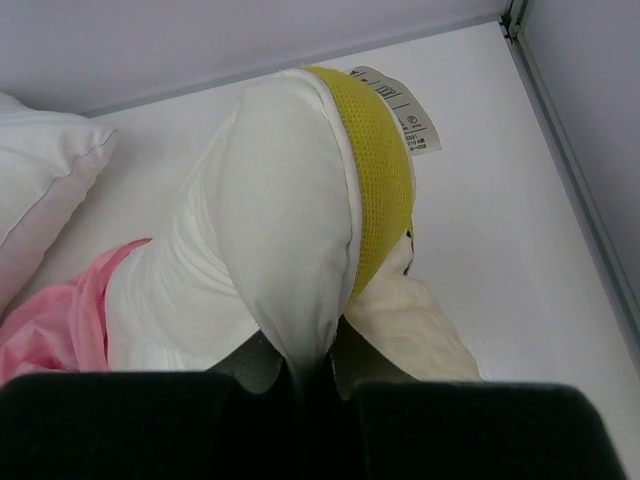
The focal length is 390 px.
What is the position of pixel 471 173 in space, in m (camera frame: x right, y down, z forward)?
(0.216, -0.100, 0.555)

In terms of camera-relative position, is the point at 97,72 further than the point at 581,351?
Yes

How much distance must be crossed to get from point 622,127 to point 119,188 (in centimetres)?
74.0

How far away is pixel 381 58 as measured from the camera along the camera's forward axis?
0.662m

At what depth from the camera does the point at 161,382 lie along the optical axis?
0.112ft

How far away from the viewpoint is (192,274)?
6.50 inches

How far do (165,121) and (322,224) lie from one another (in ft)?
2.323

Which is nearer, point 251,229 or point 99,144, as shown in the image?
point 251,229

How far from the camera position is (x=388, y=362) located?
0.083 m

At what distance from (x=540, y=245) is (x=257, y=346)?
508mm

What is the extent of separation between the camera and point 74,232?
0.651 metres

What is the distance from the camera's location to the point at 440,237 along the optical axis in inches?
20.88

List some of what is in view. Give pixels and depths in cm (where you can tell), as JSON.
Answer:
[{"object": "wall post", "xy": [570, 150], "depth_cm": 55.4}, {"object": "yellow mesh band", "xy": [380, 170]}]

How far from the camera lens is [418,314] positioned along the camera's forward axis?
139 millimetres

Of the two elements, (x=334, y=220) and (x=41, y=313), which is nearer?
(x=334, y=220)

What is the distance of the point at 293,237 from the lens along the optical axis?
9.3 cm

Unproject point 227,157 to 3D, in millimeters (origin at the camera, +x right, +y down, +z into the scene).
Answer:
(-26, -24, 111)

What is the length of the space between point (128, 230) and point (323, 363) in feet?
2.082
